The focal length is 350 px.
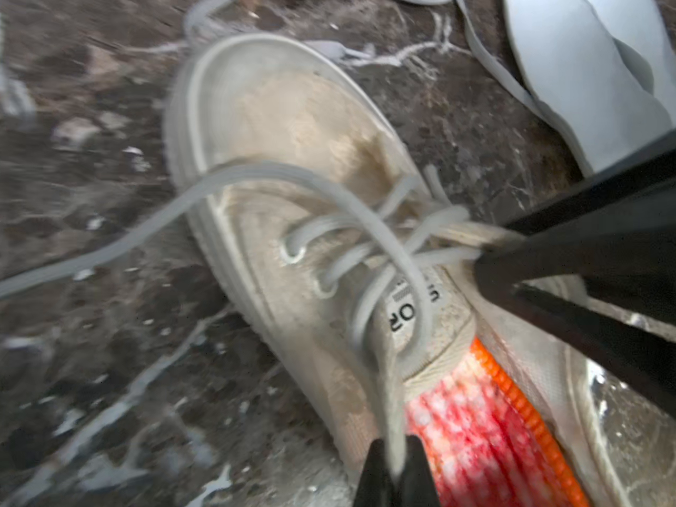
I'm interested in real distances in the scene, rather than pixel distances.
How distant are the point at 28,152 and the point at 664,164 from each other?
227 mm

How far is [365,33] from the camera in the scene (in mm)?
222

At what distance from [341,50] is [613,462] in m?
0.276

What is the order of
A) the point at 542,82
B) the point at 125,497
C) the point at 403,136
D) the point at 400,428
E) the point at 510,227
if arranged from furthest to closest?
the point at 542,82
the point at 403,136
the point at 125,497
the point at 510,227
the point at 400,428

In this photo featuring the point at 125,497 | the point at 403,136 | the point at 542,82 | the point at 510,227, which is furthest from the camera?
the point at 542,82

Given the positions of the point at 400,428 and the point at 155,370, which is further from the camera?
the point at 155,370

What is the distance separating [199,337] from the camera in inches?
6.28

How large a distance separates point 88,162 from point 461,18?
245mm

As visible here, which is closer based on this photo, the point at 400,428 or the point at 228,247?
the point at 400,428

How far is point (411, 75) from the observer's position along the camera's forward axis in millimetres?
222

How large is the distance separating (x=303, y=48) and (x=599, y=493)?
0.206 meters

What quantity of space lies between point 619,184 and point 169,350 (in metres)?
0.170

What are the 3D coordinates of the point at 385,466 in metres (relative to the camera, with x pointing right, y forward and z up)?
(0.011, 0.081, -0.046)

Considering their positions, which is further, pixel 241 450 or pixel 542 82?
pixel 542 82

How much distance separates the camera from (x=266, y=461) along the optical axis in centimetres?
15.2

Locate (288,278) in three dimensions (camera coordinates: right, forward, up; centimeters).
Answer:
(-1.5, 12.1, -0.8)

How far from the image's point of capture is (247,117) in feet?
0.455

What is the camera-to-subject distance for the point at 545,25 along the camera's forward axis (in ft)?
0.819

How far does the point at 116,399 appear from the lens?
14.8 cm

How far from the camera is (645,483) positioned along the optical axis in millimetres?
185

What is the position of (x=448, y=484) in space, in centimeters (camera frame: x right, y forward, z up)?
(4.2, 13.1, -8.2)

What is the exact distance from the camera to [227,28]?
0.201m
